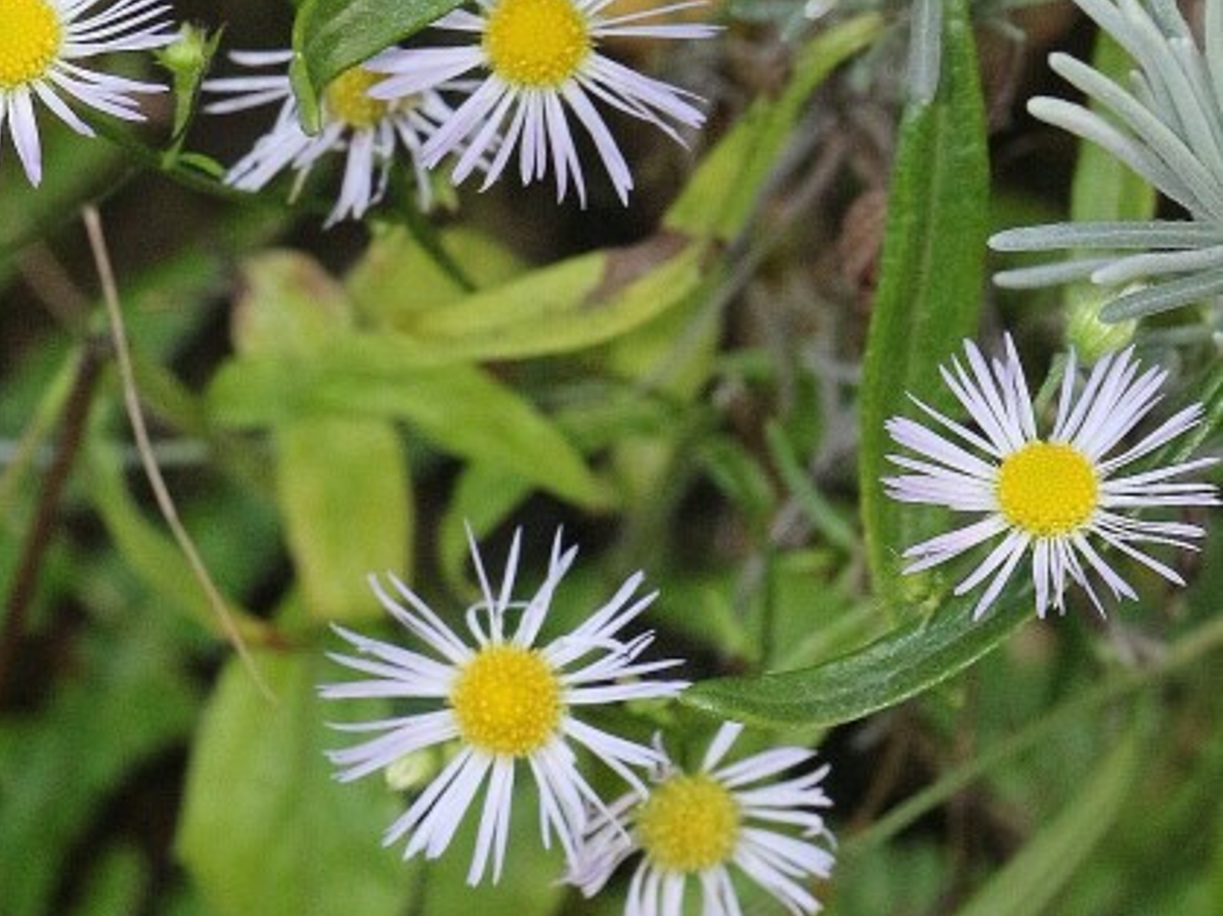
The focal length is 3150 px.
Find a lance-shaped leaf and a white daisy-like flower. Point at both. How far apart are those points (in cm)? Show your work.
Lance-shaped leaf: at (923, 272), depth: about 15.2 cm
White daisy-like flower: at (500, 707), depth: about 15.2 cm
Gap across the image: about 2.9 cm
Depth gap = 15.2 - 15.2 = 0.0 cm
Total distance = sqrt(gap across the image^2 + depth gap^2) = sqrt(2.9^2 + 0.0^2) = 2.9 cm
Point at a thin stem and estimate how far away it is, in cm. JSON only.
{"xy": [10, 616], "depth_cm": 18.6}
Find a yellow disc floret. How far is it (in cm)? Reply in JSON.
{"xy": [506, 701], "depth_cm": 15.2}
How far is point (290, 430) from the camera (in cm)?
18.6
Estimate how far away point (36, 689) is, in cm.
21.4
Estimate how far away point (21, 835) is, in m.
0.206
